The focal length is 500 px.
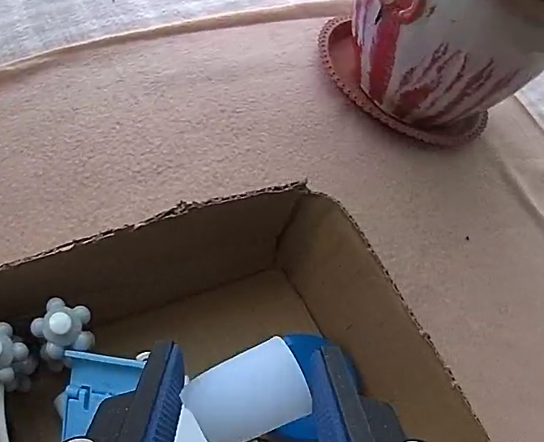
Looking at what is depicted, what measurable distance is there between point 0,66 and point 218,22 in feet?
0.56

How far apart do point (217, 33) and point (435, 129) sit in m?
0.18

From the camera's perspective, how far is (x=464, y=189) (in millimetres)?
345

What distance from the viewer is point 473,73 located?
0.28m

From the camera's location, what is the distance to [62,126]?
0.28 metres

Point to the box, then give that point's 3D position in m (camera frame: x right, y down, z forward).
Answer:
(329, 239), at (0.026, 0.008, 0.224)

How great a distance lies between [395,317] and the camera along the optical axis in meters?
0.20

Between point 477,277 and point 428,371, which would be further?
point 477,277

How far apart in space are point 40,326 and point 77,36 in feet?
0.83

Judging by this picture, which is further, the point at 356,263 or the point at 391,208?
the point at 391,208

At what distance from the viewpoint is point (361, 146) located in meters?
0.34

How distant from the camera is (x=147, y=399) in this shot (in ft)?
0.30

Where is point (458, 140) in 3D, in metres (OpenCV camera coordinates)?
(0.144, -0.062, 0.364)

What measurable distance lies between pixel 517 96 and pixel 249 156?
31.1 centimetres

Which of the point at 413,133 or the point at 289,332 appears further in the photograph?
the point at 413,133

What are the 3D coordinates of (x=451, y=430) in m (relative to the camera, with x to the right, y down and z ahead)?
(0.075, 0.086, 0.185)

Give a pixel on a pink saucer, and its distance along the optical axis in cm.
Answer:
(408,133), 34.4 cm

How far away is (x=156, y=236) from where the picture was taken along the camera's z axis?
0.19m

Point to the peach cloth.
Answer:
(162, 109)

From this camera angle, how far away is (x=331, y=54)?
0.38 meters

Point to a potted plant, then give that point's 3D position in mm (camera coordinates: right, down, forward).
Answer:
(454,28), at (107, -111, 262)

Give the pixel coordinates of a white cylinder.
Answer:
(248, 401)
